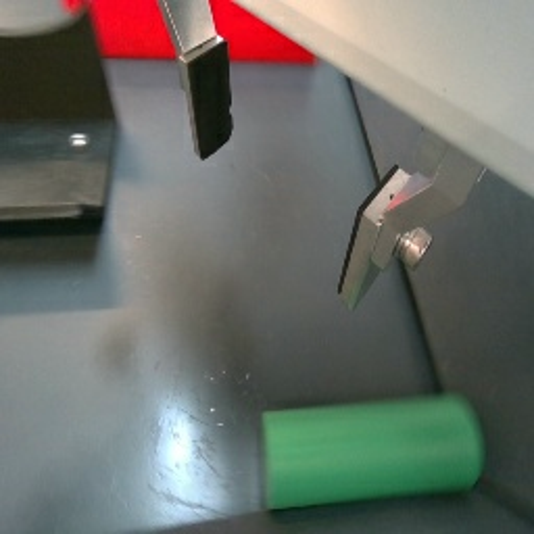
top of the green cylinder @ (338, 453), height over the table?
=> 1.3 in
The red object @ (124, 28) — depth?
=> 11.4 in
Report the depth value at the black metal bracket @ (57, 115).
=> 9.9 in
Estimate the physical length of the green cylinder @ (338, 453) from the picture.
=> 4.1 in
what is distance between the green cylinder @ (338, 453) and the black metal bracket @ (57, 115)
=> 10.6 in
